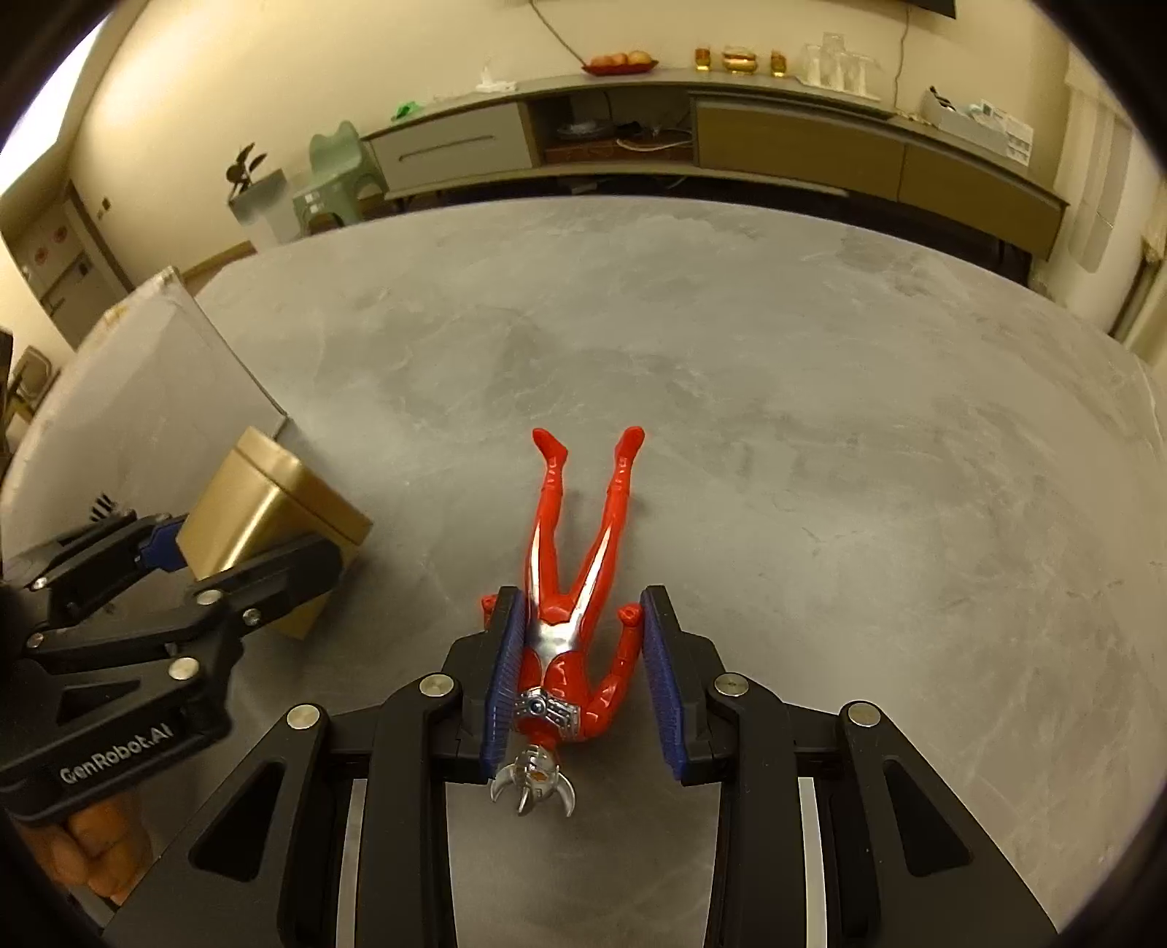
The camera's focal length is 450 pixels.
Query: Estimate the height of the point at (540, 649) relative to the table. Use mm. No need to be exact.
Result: 25 mm
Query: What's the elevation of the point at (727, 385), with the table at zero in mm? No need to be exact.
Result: 0 mm
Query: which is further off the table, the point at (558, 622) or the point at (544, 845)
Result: the point at (558, 622)
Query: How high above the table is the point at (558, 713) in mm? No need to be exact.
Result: 27 mm
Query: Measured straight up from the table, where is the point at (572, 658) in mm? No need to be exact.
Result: 24 mm
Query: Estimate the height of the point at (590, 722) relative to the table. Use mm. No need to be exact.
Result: 20 mm
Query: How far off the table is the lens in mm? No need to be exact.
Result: 143 mm
